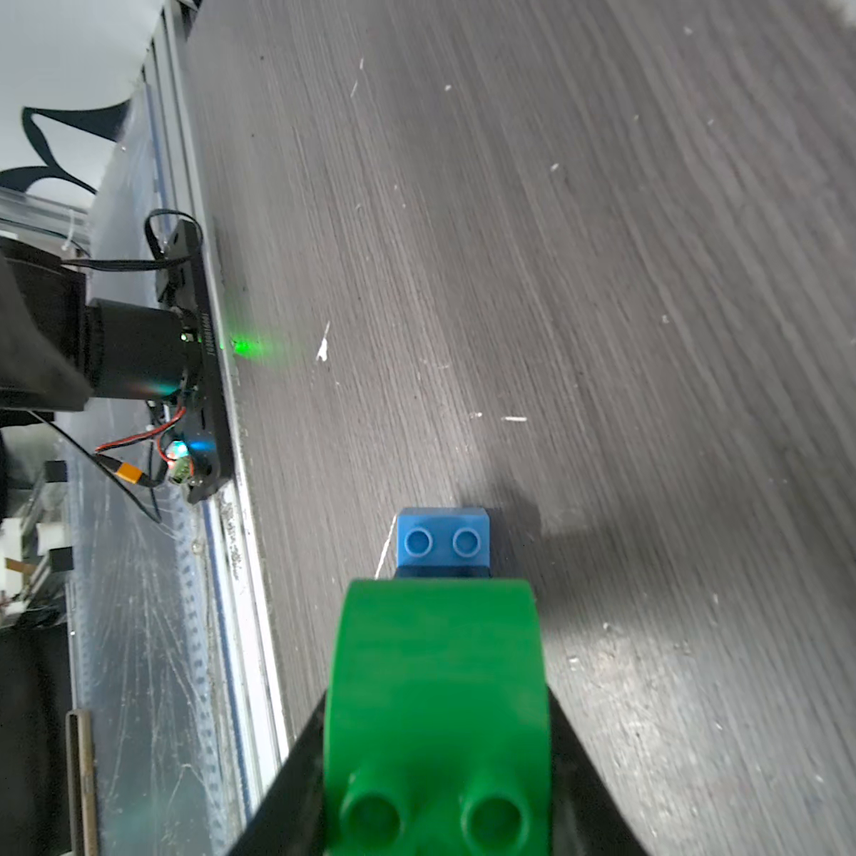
Subtracting the camera distance of the green curved brick @ (436, 715) from that of the blue brick @ (440, 536), is the result positive or negative? positive
If the green curved brick @ (436, 715) were put where the blue brick @ (440, 536) is and the blue brick @ (440, 536) where the green curved brick @ (436, 715) is, would the blue brick @ (440, 536) be moving away from the camera? no
